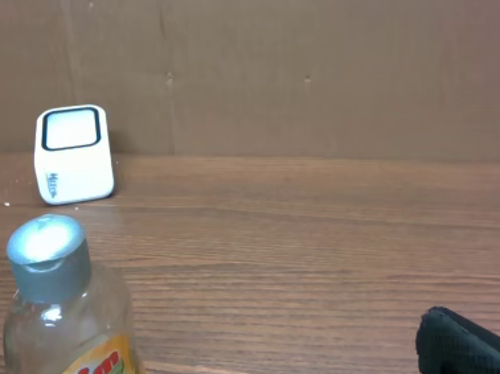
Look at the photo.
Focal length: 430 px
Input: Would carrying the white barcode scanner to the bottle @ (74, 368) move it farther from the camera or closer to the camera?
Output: closer
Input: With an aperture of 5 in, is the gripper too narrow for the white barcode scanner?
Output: No
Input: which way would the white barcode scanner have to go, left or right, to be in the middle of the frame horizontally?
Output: right
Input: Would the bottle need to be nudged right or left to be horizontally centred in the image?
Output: right
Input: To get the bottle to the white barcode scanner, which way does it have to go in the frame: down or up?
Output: up
